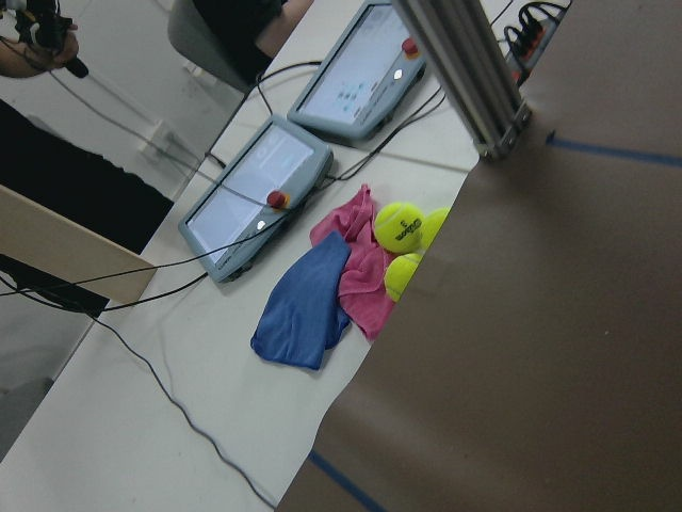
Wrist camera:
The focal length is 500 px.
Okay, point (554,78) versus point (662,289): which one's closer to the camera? Point (662,289).
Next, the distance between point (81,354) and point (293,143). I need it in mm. 658 mm.
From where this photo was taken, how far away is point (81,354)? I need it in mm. 1088 mm.
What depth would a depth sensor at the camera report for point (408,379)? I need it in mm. 470 mm.
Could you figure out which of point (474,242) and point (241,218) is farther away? Point (241,218).
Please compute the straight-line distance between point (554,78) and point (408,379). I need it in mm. 372 mm.
